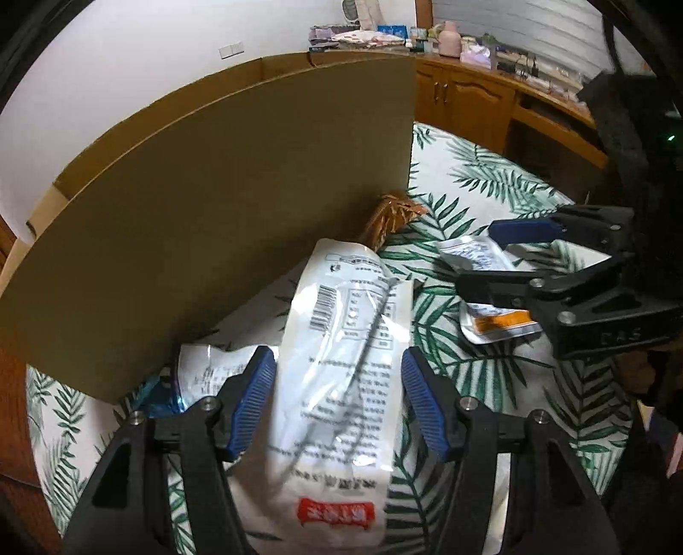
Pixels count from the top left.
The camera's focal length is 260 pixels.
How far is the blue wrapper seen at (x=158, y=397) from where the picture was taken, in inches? about 5.2 inches
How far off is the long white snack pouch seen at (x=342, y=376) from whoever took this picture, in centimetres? about 11.2 centimetres
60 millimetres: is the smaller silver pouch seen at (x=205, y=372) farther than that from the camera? yes
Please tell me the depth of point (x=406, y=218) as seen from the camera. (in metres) about 0.176 metres
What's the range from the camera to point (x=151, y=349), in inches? about 5.1 inches
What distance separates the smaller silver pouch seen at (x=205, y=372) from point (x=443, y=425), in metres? about 0.117 metres
